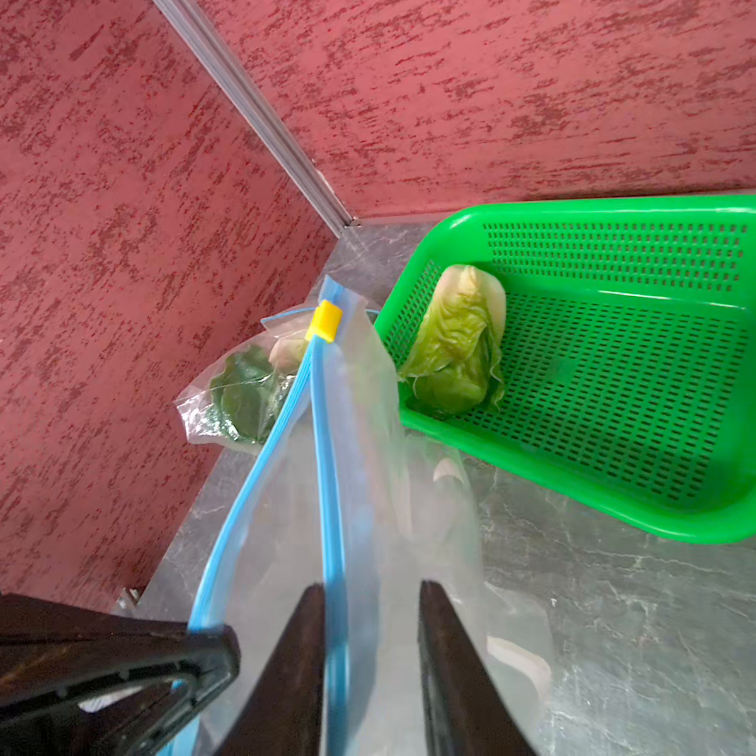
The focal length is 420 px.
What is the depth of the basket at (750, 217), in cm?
36.4
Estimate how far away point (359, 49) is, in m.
0.538
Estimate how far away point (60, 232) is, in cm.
54.9
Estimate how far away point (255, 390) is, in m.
0.496
